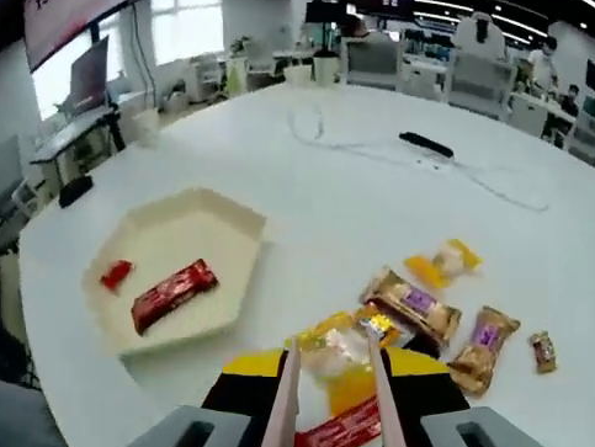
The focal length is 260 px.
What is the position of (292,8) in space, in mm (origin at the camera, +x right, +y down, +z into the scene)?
(-340, -4895, 4434)

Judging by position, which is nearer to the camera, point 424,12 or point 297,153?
point 297,153

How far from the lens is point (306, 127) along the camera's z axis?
54.2 centimetres

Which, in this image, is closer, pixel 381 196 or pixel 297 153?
pixel 381 196

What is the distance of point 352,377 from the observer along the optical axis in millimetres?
150

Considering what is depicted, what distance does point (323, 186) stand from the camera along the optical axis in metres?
0.354

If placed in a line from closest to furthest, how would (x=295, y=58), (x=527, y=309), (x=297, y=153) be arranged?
(x=527, y=309) < (x=297, y=153) < (x=295, y=58)

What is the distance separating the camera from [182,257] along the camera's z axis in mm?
261

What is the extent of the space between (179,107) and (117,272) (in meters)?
4.643

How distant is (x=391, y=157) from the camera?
0.417 meters

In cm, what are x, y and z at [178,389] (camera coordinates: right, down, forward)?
(-10.0, 12.8, 15.9)

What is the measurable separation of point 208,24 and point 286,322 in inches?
223.05

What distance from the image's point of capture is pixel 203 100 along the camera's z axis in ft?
13.234

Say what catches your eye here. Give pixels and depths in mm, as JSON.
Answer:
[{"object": "yellow packet", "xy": [334, 349], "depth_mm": 166}, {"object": "small red packet", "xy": [116, 275], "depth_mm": 229}, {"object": "black remote", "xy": [426, 143], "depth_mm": 435}, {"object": "red bar", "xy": [339, 434], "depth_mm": 122}, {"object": "cream hexagonal tray", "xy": [237, 223], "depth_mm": 283}]

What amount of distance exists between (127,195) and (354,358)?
0.433 m

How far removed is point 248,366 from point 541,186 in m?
0.578

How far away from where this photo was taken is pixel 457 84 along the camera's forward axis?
1.262m

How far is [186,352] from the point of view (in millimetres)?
184
